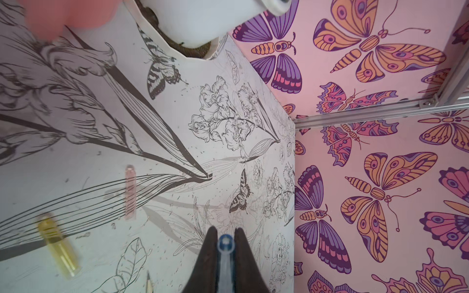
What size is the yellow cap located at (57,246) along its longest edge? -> 55 millimeters
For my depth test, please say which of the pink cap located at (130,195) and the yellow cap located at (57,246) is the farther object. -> the pink cap
